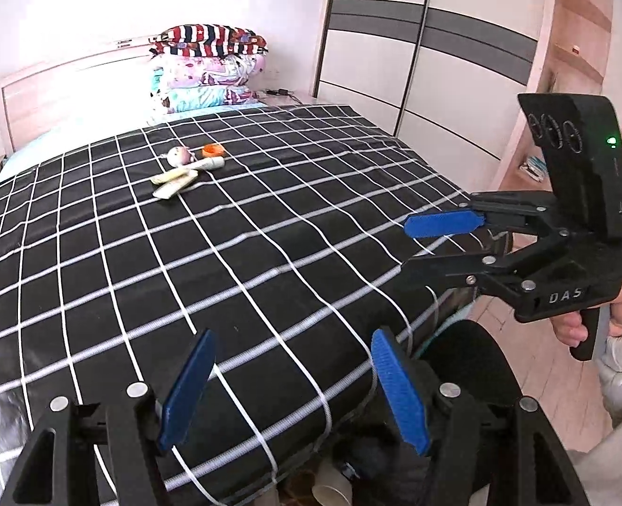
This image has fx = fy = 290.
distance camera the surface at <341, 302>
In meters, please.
0.227 meters.
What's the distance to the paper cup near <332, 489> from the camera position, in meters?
0.272 meters.
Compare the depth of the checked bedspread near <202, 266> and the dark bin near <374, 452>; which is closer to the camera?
The checked bedspread.
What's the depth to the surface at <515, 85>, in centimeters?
111.0 centimeters.
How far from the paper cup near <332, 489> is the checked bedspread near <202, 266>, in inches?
12.2 inches.
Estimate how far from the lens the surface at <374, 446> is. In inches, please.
11.6 inches.
